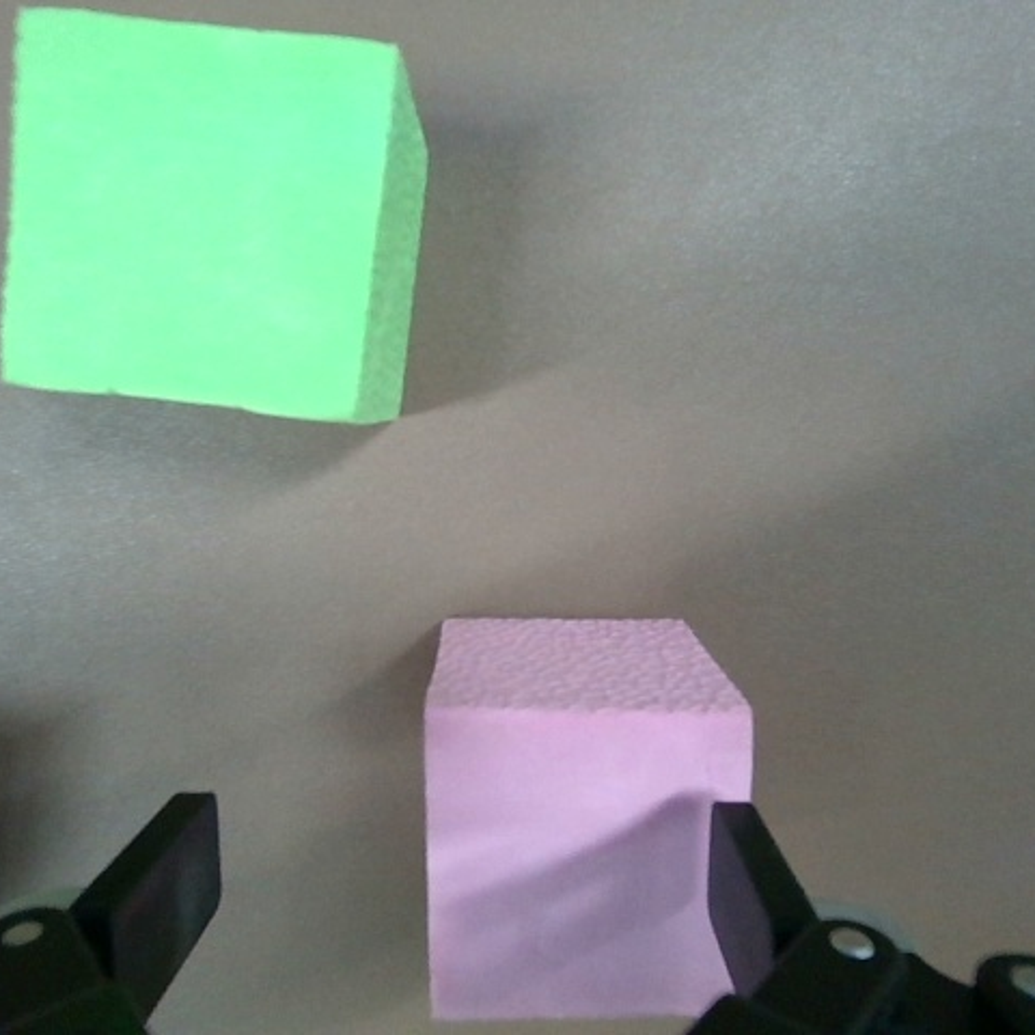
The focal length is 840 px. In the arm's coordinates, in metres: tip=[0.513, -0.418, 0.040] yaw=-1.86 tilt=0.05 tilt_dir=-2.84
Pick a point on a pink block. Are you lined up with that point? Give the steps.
Pink block: at (585, 742)
Going straight down, the gripper lands at: (465, 842)
Gap right in the image ≈ 0.023 m
Gap up in the image ≈ 0.026 m
Image right, in the arm's axes = (cos(yaw), sin(yaw)) = (cos(-1.86), sin(-1.86)) = (-0.285, -0.958)
Image up, in the arm's axes = (-sin(yaw), cos(yaw)) = (0.958, -0.285)
Move = gap right × image right + gap up × image up = 0.023 × (-0.285, -0.958) + 0.026 × (0.958, -0.285) = (0.018, -0.029) m
Target = tip + move = (0.513, -0.418) + (0.018, -0.029) = (0.531, -0.447) m
Distance to move = √(0.018² + (-0.029)²) = 0.034 m
Lined up (within 0.02 m)? 0.034 ≥ 0.02, so no
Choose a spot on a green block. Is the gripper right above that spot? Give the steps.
Green block: at (221, 182)
Going straight down, the gripper lands at: (465, 842)
Gap right in the image ≈ -0.035 m
Gap up in the image ≈ 0.121 m
Image right, in the arm's axes = (cos(yaw), sin(yaw)) = (cos(-1.86), sin(-1.86)) = (-0.285, -0.958)
Image up, in the arm's axes = (-sin(yaw), cos(yaw)) = (0.958, -0.285)
Move = gap right × image right + gap up × image up = -0.035 × (-0.285, -0.958) + 0.121 × (0.958, -0.285) = (0.126, -0.001) m
Target = tip + move = (0.513, -0.418) + (0.126, -0.001) = (0.639, -0.419) m
Distance to move = √(0.126² + (-0.001)²) = 0.126 m
Lined up (within 0.02 m)? 0.126 ≥ 0.02, so no
